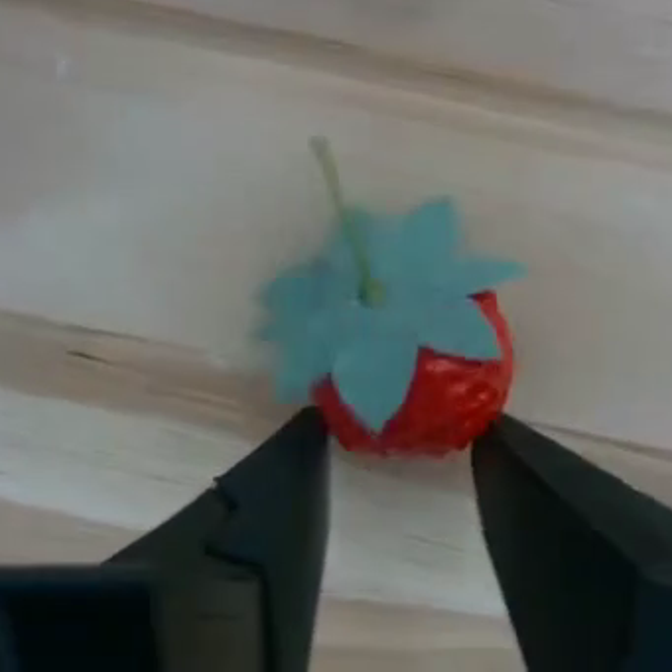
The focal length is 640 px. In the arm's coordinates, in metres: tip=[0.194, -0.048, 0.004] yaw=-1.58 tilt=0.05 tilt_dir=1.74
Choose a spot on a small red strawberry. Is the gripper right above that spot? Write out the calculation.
Small red strawberry: at (416, 381)
Spot straight below the gripper: (403, 435)
Offset right in the image ≈ 0.001 m
Offset up in the image ≈ 0.014 m
Image right, in the arm's axes = (cos(yaw), sin(yaw)) = (cos(-1.58), sin(-1.58)) = (-0.009, -1.000)
Image up, in the arm's axes = (-sin(yaw), cos(yaw)) = (1.000, -0.009)
Move = offset right × image right + offset up × image up = 0.001 × (-0.009, -1.000) + 0.014 × (1.000, -0.009) = (0.014, -0.001) m
Goal = tip + move = (0.194, -0.048) + (0.014, -0.001) = (0.208, -0.049) m
Length of the move = √(0.014² + (-0.001)²) = 0.014 m
Lined up (within 0.02 m)? 0.014 < 0.02, so yes
